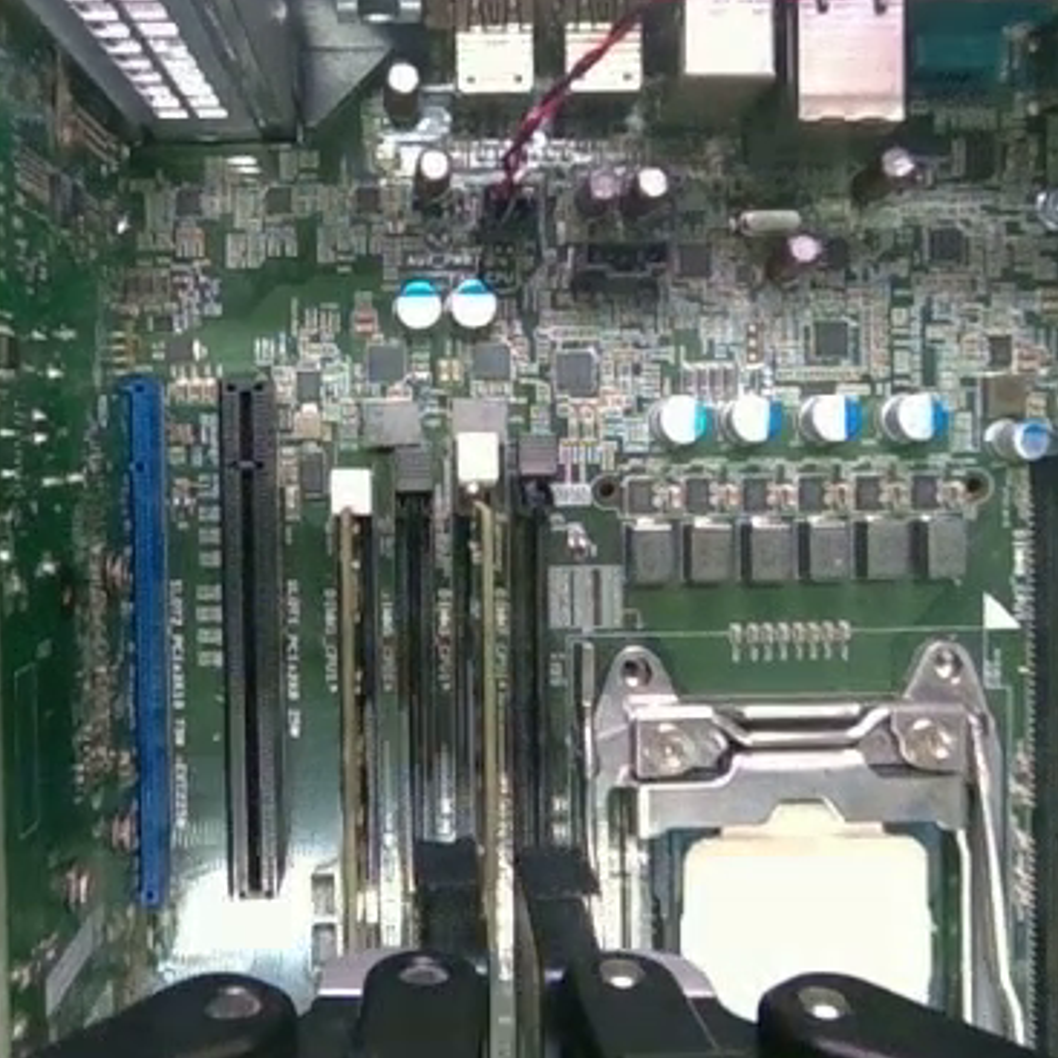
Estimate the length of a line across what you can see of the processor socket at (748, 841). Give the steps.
True size ≈ 7.2 cm
Edge pixels: (594, 844), (1000, 837)
Apparent size = √((1000 - 594)² + (844 - 837)²) = 406 px
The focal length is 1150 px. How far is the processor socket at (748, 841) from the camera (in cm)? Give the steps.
Distance from the camera = focal length × true size / apparent size = 1150 × 7.2 / 406 = 20.4 cm
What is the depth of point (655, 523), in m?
0.202
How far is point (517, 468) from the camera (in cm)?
19.2
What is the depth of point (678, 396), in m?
0.203
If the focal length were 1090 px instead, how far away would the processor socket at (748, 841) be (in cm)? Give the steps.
Distance from the camera = focal length × true size / apparent size = 1090 × 7.2 / 406 = 19.3 cm
